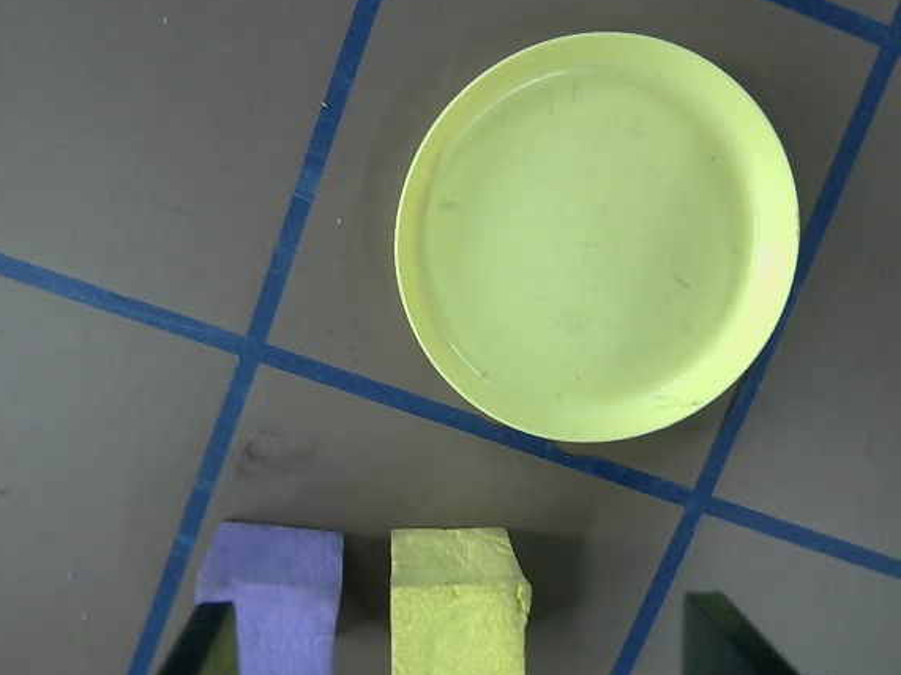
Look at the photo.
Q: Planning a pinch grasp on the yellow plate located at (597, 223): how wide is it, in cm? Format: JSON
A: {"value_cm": 18.3}
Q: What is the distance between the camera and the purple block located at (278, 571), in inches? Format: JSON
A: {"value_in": 12.6}
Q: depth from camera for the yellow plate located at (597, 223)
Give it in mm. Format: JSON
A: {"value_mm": 343}
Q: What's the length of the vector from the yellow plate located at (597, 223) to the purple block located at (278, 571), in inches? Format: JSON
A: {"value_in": 8.5}
